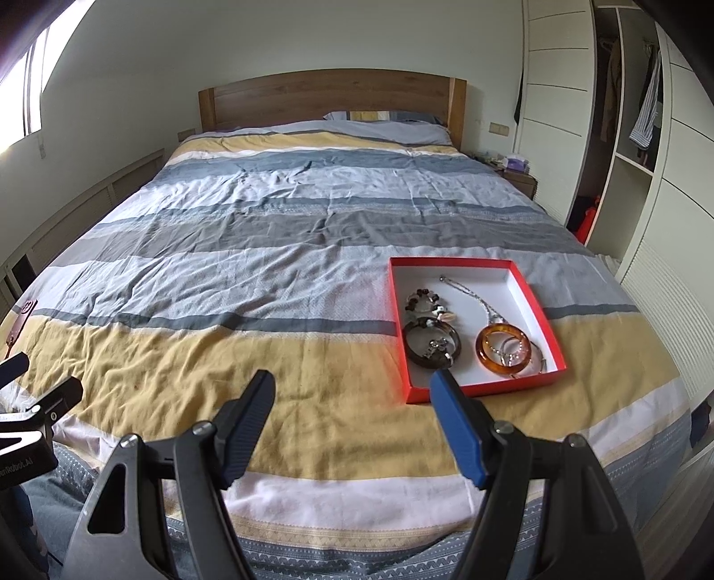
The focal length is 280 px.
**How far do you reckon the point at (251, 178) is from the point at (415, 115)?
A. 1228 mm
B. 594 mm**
A

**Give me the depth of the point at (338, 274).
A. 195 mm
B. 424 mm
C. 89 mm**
B

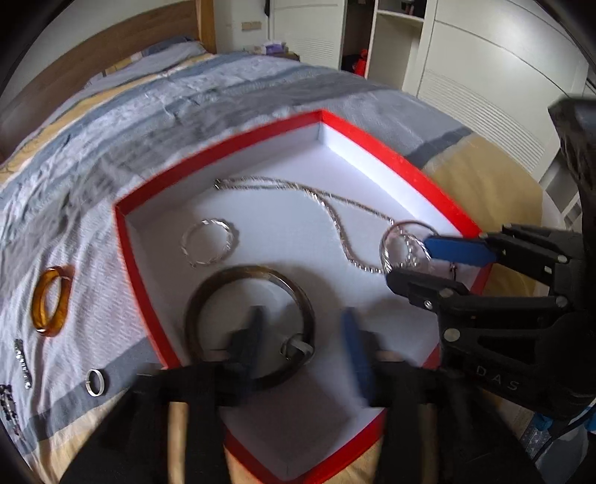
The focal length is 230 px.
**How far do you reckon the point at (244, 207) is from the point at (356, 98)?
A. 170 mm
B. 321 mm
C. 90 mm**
B

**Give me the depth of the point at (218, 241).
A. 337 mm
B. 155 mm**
B

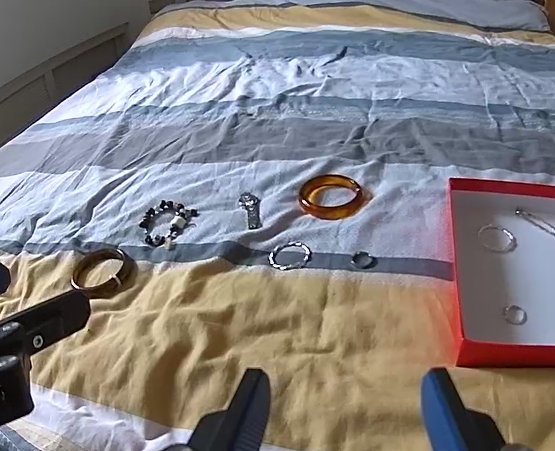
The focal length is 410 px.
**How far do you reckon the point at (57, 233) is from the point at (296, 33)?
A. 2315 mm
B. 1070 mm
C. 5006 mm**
B

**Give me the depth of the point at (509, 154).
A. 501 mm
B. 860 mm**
A

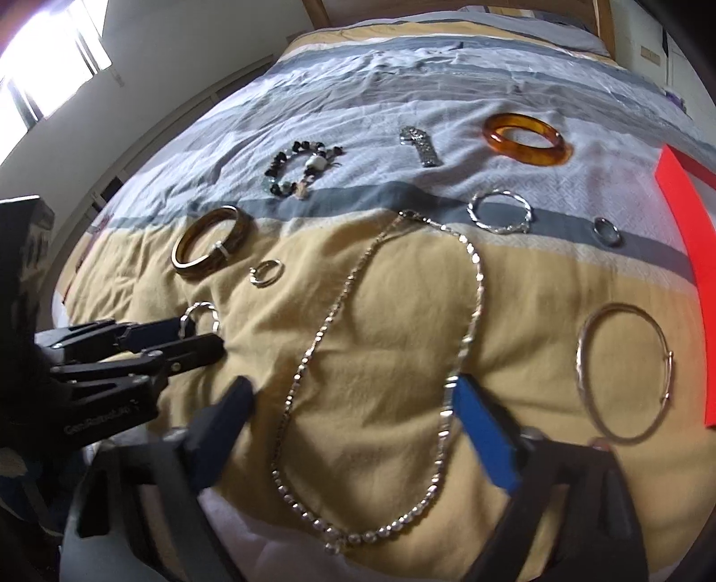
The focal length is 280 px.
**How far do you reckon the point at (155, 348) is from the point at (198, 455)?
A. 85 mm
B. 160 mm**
A

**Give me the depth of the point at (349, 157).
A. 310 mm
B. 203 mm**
B

